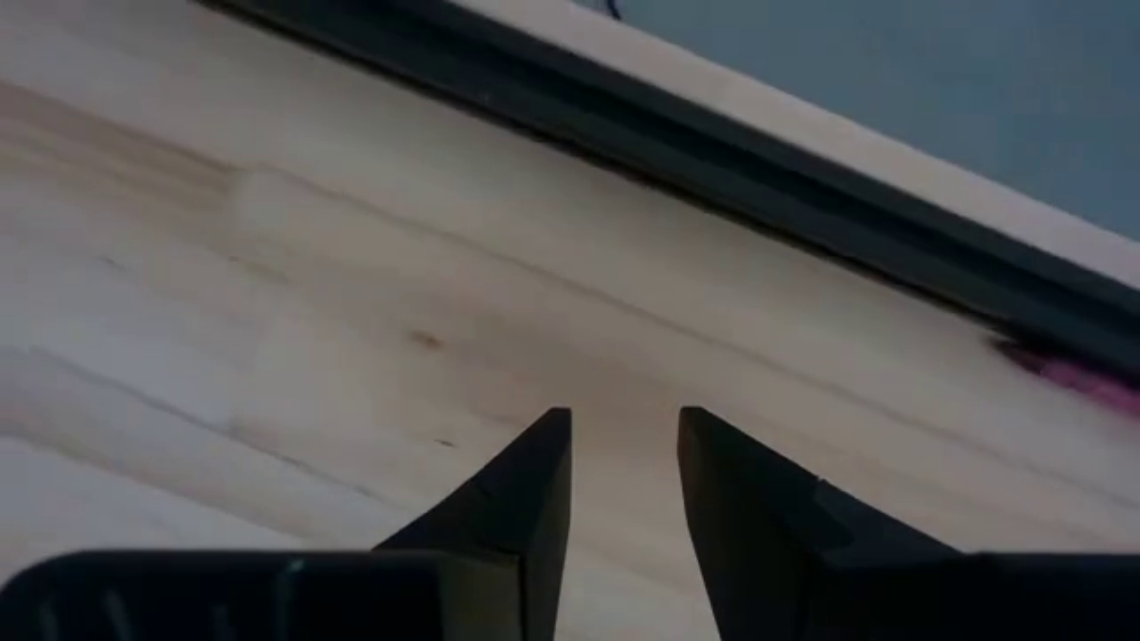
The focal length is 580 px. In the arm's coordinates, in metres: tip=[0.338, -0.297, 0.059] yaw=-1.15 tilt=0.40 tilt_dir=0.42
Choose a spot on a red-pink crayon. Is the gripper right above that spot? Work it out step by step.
Red-pink crayon: at (1058, 371)
Going straight down, the gripper lands at: (613, 395)
Offset right in the picture ~ 0.134 m
Offset up in the picture ~ 0.007 m
Picture right, in the arm's axes = (cos(yaw), sin(yaw)) = (cos(-1.15), sin(-1.15)) = (0.408, -0.913)
Picture up, in the arm's axes = (-sin(yaw), cos(yaw)) = (0.913, 0.408)
Move = offset right * picture right + offset up * picture up = 0.134 * (0.408, -0.913) + 0.007 * (0.913, 0.408) = (0.061, -0.119) m
New position = tip + move = (0.338, -0.297) + (0.061, -0.119) = (0.399, -0.416) m
Distance to move = sqrt(0.061**2 + (-0.119)**2) = 0.134 m
Lined up (within 0.02 m)? 0.134 >= 0.02, so no
